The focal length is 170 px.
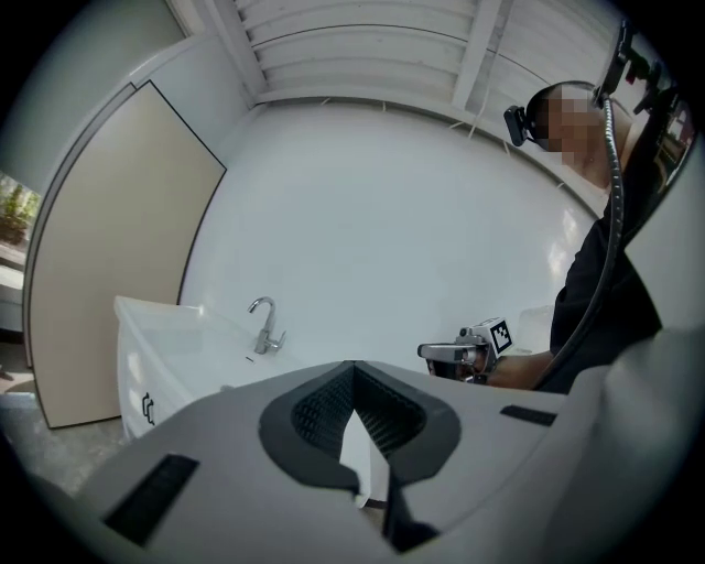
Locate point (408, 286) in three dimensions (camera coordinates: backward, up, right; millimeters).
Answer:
(-720, -33, 251)

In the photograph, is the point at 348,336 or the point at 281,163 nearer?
the point at 348,336

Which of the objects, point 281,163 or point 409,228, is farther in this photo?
point 281,163

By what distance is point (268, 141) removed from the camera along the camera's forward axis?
1025 millimetres

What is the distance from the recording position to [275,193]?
0.886 metres

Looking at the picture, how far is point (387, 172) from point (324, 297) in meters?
0.799

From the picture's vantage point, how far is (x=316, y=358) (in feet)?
2.238

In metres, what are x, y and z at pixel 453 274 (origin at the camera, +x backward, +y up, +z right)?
(-0.714, 0.023, 0.478)

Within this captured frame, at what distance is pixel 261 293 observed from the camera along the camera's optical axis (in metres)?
0.763

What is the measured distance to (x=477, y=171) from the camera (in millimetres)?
840

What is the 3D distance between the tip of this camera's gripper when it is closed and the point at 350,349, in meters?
0.623

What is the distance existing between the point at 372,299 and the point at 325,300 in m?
0.211

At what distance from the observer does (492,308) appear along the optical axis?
25.93 inches

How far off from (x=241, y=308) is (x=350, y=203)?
0.793m

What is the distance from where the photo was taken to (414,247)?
757 mm

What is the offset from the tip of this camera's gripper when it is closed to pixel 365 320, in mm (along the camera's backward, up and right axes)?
(-594, -122, 48)

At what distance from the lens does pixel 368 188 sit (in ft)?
2.777

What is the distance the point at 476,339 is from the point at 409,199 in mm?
774

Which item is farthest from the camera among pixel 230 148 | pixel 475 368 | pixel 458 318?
pixel 230 148

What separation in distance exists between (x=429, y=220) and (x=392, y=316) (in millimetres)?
520

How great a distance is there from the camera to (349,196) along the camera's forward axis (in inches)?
33.15

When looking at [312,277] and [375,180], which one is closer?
[312,277]

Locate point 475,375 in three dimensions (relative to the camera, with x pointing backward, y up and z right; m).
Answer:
(-0.252, -0.186, 0.239)

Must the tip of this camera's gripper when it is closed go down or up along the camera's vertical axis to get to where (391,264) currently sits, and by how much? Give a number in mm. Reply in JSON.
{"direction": "up", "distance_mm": 121}

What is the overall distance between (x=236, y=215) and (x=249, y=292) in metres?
0.524

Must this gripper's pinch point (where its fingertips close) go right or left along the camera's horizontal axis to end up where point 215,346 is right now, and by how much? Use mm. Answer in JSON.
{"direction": "left", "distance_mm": 624}

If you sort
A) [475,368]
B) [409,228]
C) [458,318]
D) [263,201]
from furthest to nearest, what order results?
[263,201] > [409,228] > [458,318] > [475,368]
